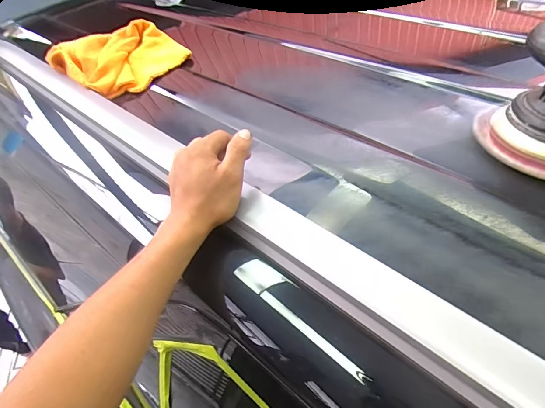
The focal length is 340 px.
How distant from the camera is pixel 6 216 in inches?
44.77

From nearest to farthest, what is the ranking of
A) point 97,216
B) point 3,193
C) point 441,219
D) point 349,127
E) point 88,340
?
1. point 88,340
2. point 441,219
3. point 349,127
4. point 97,216
5. point 3,193

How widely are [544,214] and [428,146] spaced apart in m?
0.147

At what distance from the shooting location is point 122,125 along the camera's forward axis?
57.1cm

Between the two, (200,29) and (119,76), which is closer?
(119,76)

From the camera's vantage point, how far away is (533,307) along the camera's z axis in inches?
11.60

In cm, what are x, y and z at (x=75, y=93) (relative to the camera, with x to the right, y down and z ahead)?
(-37.2, -20.9, 63.8)

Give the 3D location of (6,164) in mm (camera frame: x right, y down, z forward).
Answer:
(-882, -130, 1116)

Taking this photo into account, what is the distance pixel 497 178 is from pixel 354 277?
20.3 centimetres

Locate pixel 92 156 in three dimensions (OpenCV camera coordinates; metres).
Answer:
(-0.371, -0.098, 0.697)

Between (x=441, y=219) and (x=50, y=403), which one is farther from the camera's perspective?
(x=441, y=219)

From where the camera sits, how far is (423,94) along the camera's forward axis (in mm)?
509

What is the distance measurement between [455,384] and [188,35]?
877mm

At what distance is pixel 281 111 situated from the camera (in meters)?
0.511

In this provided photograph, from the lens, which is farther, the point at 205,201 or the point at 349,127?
the point at 349,127

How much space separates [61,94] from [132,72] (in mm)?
131

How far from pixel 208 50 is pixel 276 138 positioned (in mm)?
541

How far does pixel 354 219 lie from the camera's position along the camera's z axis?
364 mm

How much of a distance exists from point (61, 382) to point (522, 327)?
365mm

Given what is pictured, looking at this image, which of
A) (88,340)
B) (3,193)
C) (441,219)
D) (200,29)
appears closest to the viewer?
(88,340)

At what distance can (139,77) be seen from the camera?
0.625 meters

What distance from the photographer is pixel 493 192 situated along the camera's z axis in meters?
0.382

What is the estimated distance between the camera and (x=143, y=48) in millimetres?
678
